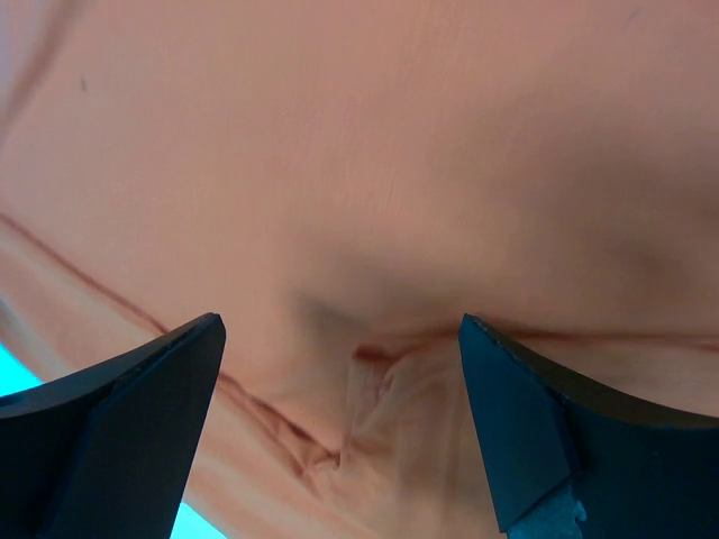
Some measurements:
Point (87, 113) lies at roughly 9.2 inches from the camera.
Checking point (76, 454) against point (404, 79), the farther from the camera turns out to be point (404, 79).
The depth of point (626, 129) is 4.9 inches.
Relative to the camera, point (586, 317) sits at a depth of 5.5 inches.
